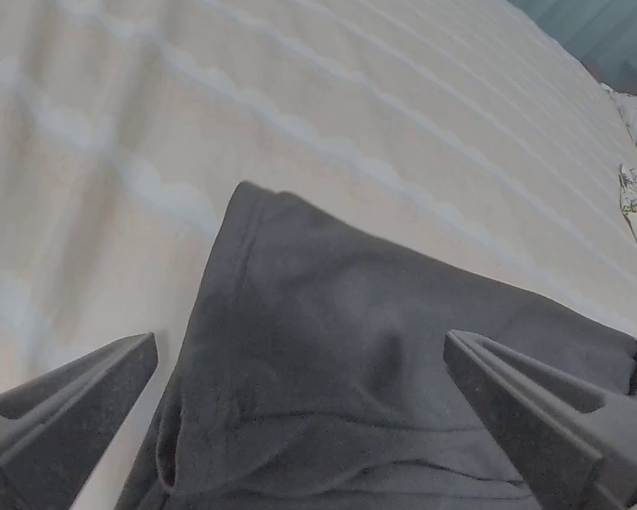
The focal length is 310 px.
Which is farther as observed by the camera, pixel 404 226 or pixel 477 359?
pixel 404 226

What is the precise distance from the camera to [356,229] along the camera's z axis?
163 millimetres

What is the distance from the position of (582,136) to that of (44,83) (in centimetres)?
71.9

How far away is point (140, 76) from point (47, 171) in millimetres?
73

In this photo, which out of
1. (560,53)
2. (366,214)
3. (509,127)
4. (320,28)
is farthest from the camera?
(560,53)

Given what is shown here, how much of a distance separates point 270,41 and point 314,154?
0.10 meters

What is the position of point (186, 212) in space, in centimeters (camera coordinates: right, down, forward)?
(-5.7, -1.7, 13.0)

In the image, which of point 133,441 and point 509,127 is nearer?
point 133,441

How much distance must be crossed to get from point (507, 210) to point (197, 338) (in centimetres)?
24.4

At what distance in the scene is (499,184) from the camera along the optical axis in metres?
0.25

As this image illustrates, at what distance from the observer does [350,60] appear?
21.8 cm

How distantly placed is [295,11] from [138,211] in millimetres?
218

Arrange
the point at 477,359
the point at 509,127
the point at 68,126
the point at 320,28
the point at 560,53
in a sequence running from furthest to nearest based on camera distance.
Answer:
the point at 560,53
the point at 509,127
the point at 320,28
the point at 68,126
the point at 477,359

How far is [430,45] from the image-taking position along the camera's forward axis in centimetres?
29.6

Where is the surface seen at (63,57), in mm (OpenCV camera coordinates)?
(-140, -101, 117)

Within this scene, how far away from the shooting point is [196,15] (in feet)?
0.55

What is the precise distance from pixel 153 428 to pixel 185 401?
0.02 meters

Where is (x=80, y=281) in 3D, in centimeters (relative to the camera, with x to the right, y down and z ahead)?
(-8.9, 1.4, 10.2)

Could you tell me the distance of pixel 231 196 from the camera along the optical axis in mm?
139

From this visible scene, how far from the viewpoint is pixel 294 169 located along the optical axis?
0.16 meters

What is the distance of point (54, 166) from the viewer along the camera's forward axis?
0.11 m

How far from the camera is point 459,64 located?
308mm

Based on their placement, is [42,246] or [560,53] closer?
[42,246]
